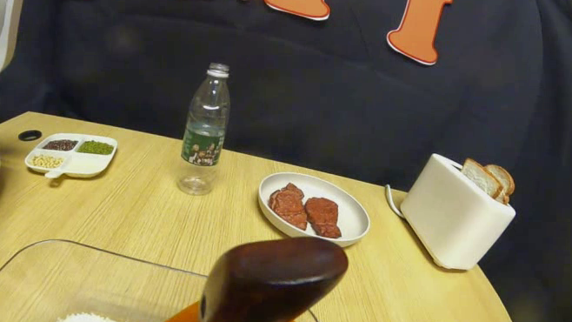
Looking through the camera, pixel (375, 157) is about 74.8 cm away.
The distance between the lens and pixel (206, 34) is 56.3 cm.
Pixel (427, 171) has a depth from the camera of 55.1 cm.
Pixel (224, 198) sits 44.7 cm from the camera.
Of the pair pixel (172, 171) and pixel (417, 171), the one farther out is pixel (417, 171).
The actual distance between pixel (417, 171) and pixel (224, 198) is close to 60.9 cm.
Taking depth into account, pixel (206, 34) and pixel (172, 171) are 36.7 cm apart.
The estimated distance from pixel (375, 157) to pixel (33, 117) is 96.4 cm.
